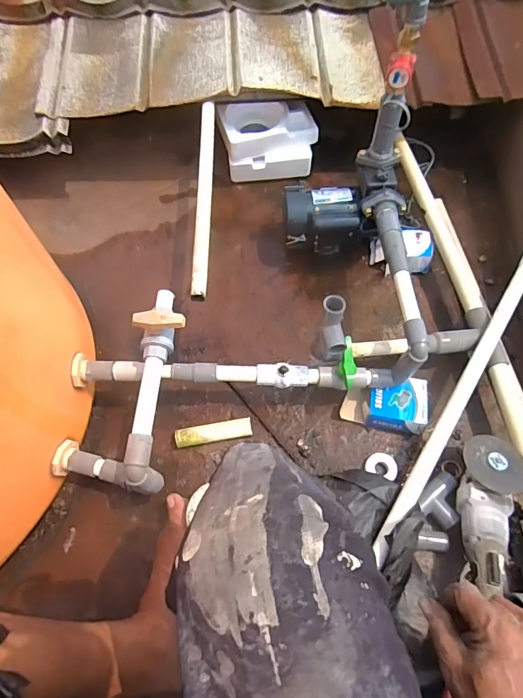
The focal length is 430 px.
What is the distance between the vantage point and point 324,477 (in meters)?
0.706

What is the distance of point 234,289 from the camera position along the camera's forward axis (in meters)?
0.926

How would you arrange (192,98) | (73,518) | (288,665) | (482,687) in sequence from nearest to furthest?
(288,665) → (482,687) → (73,518) → (192,98)

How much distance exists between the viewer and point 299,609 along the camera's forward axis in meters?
0.228

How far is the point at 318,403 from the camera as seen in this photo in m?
0.804

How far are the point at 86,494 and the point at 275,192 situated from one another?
0.779 meters

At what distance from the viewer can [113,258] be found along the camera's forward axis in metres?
0.964

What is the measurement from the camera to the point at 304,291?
2.998 feet

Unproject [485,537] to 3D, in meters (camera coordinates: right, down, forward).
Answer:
(0.321, 0.270, 0.612)

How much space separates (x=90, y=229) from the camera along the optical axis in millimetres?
1035

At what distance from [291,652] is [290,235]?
709 millimetres

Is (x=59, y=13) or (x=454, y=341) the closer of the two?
(x=454, y=341)

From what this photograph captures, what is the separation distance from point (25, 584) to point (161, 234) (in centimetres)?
73.7

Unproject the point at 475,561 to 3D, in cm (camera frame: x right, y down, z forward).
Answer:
(30.7, 30.5, 61.1)

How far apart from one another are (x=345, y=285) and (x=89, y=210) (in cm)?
65.4

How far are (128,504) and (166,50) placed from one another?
3.235ft

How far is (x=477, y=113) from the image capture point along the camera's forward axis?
40.30 inches

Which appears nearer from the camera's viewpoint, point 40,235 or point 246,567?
point 246,567

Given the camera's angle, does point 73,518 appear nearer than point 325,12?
Yes

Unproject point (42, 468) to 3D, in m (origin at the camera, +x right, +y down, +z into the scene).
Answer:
(-0.328, 0.179, 0.640)

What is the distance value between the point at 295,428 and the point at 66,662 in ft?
1.540

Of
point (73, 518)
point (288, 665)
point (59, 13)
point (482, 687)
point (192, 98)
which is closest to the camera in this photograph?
point (288, 665)

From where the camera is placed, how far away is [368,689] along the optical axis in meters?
0.232
